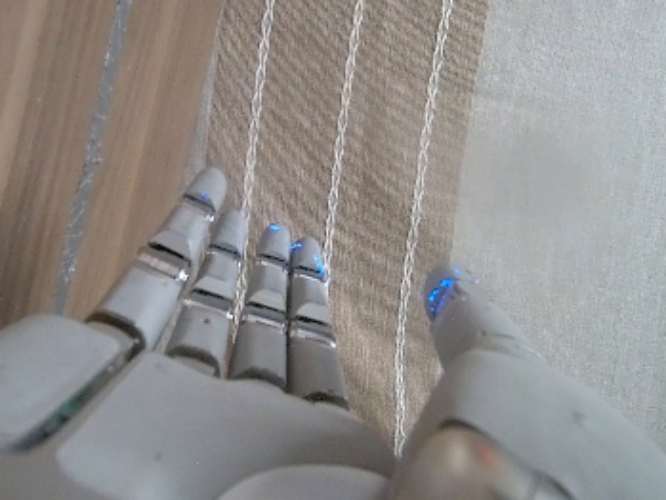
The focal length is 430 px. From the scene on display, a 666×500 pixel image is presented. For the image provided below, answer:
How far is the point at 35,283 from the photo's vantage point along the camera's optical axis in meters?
0.199

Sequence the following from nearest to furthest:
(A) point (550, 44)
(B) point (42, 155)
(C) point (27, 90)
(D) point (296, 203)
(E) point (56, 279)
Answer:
(C) point (27, 90) < (B) point (42, 155) < (E) point (56, 279) < (D) point (296, 203) < (A) point (550, 44)

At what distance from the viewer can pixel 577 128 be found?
0.563m

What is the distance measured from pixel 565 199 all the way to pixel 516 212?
0.065m

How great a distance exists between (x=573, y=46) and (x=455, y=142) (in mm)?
180

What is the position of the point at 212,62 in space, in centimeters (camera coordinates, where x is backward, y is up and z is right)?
(-50.1, 20.1, -14.2)

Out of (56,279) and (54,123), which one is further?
(56,279)

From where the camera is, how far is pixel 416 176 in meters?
0.534

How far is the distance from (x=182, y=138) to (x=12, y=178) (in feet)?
0.950

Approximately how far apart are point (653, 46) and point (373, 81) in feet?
1.154

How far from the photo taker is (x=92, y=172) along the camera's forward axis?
0.243 metres

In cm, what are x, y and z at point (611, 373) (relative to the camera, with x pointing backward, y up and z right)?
(-57.3, -14.9, 35.5)

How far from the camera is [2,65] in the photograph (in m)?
0.150

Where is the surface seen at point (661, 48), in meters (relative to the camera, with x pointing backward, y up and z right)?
(-0.578, 0.226, 0.400)

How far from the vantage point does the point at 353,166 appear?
52.3 centimetres

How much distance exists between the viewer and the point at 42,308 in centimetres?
21.2

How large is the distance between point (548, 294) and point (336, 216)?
284 millimetres

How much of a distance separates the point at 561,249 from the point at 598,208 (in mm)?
65

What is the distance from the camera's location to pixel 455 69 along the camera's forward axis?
1.773 feet

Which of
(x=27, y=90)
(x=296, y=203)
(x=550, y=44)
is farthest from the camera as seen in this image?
(x=550, y=44)

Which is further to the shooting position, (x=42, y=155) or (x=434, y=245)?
(x=434, y=245)

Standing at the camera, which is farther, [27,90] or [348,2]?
[348,2]

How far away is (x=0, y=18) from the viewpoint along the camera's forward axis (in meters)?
0.145
